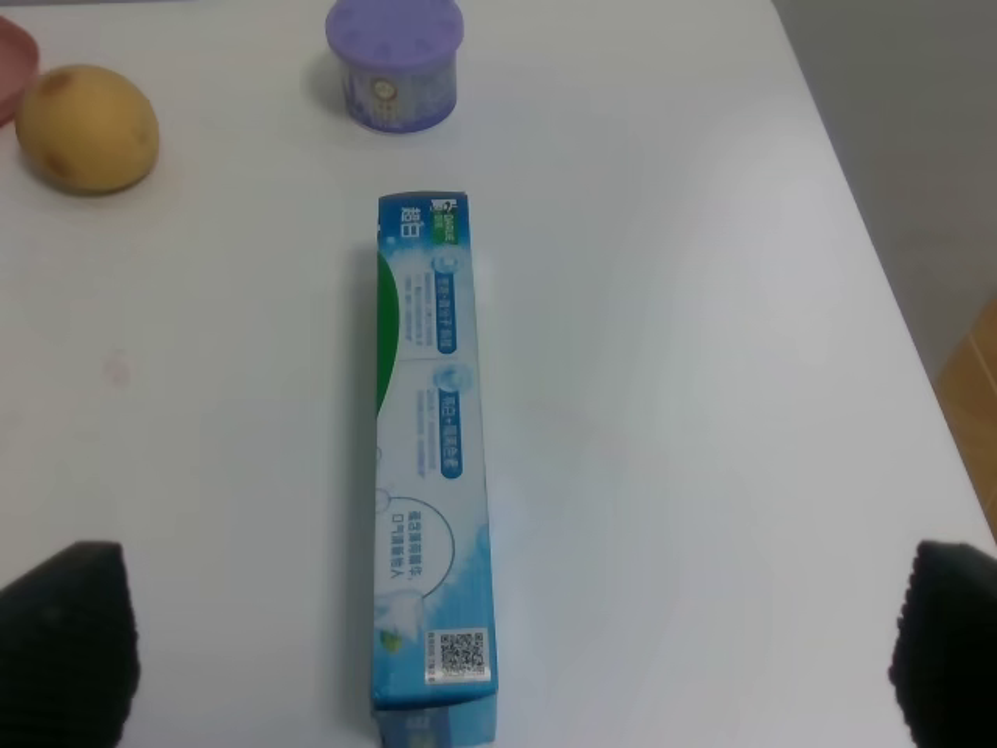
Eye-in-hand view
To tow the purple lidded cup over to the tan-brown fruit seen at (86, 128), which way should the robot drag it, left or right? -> left
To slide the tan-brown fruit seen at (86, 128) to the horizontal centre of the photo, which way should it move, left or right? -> right
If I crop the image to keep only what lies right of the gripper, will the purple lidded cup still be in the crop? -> no
